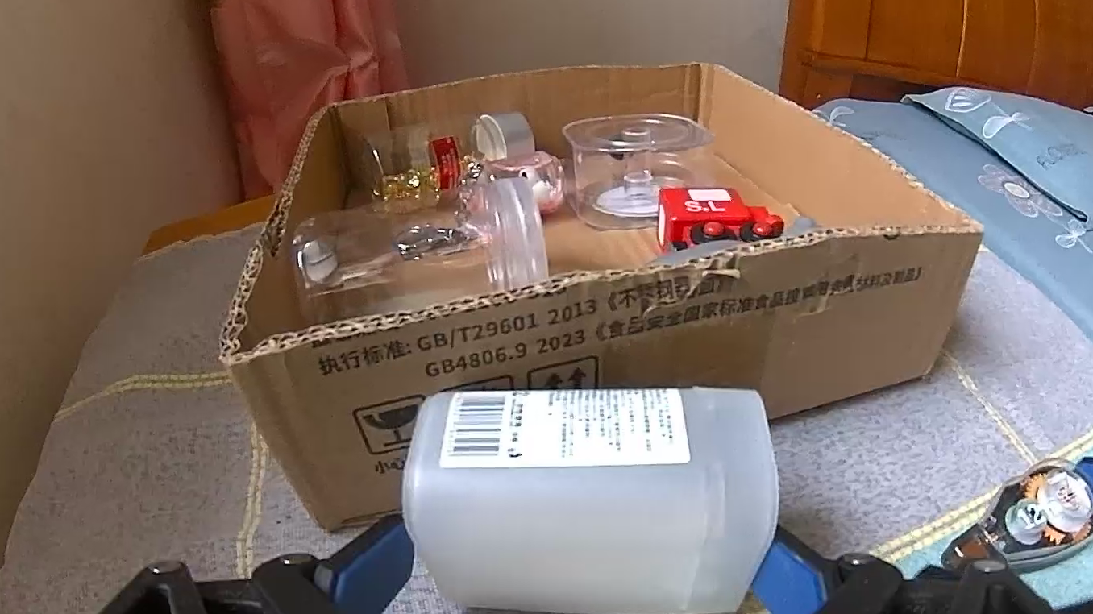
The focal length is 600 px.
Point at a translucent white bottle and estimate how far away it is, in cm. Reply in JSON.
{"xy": [587, 511], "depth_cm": 12.0}
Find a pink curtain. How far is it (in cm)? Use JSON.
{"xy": [301, 19], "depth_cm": 53.8}
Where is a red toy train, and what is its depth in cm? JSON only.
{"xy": [706, 216], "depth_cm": 24.0}
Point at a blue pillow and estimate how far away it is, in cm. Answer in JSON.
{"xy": [1029, 156], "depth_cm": 68.9}
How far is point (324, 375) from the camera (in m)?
0.140
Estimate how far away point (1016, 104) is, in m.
0.765
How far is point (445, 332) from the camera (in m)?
0.143
